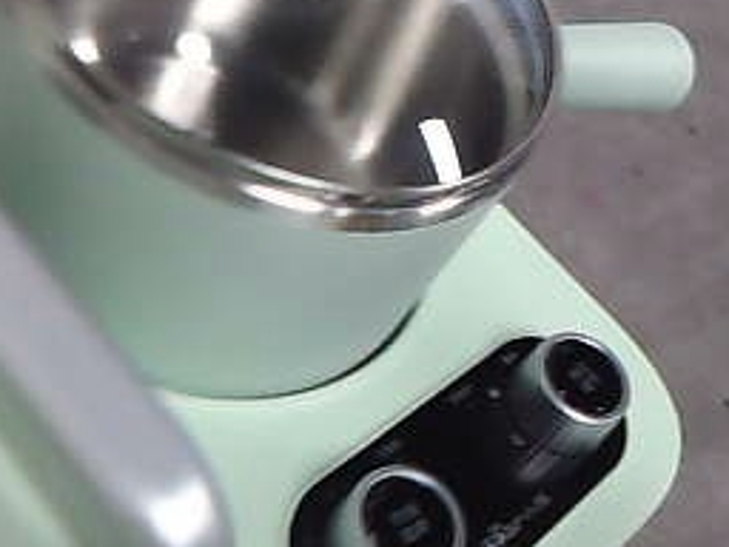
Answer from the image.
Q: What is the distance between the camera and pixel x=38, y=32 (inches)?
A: ~11.6 in.
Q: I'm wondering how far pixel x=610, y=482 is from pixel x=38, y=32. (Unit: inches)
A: ~8.6 in.
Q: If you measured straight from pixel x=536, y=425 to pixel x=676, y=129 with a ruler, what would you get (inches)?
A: ~10.8 in.
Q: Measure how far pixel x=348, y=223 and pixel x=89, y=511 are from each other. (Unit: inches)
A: ~3.4 in.
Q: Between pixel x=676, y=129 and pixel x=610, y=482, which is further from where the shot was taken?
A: Pixel x=676, y=129.
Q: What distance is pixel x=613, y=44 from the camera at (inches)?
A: ~16.9 in.
